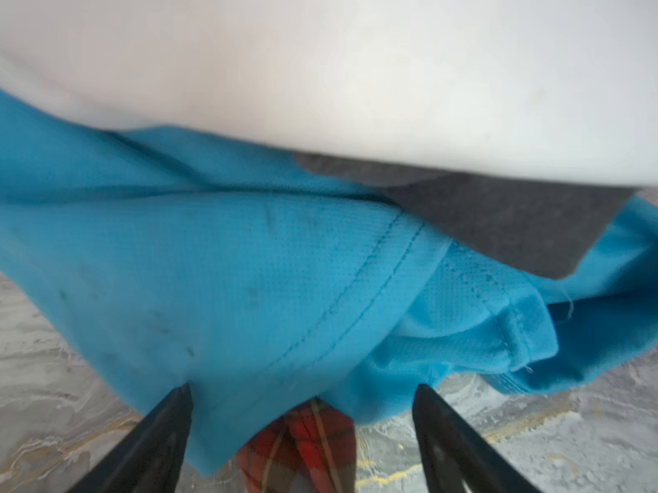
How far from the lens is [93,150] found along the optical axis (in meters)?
0.074

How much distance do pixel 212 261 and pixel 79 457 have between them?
0.125m

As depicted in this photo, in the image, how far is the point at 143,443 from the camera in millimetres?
64

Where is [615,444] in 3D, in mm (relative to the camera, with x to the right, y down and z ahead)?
(138, 90, 151)

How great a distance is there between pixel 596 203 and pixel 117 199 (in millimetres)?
125

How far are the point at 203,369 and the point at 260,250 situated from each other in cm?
4.2

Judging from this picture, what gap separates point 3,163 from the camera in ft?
0.233

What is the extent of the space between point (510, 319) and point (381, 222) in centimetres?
6.8

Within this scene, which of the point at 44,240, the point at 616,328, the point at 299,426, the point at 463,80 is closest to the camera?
the point at 463,80

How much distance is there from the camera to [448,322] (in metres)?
0.113

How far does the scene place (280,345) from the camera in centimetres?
8.0

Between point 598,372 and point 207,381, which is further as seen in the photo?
point 598,372

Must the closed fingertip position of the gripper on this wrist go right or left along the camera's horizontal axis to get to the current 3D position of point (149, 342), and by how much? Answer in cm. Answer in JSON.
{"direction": "left", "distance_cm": 4.7}

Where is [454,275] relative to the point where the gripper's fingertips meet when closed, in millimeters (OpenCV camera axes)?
(57, -39, 17)

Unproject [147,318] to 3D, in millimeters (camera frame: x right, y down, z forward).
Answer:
(-55, 20, 79)

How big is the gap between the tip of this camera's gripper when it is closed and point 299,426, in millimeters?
11

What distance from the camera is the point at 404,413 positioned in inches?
5.57

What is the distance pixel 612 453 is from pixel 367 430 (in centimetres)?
11.9

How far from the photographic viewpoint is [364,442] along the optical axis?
13.6 cm

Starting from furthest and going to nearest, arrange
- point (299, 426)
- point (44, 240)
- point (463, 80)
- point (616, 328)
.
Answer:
point (616, 328), point (299, 426), point (44, 240), point (463, 80)

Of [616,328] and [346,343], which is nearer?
[346,343]

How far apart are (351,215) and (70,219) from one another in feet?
0.263

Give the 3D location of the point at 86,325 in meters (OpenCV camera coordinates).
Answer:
(-0.083, 0.025, 0.087)

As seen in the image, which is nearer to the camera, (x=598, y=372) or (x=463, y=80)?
(x=463, y=80)

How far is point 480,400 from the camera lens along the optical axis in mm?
148

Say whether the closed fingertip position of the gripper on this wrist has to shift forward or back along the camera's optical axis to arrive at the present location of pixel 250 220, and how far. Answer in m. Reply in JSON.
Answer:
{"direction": "back", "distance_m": 0.018}

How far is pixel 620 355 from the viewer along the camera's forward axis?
118 millimetres
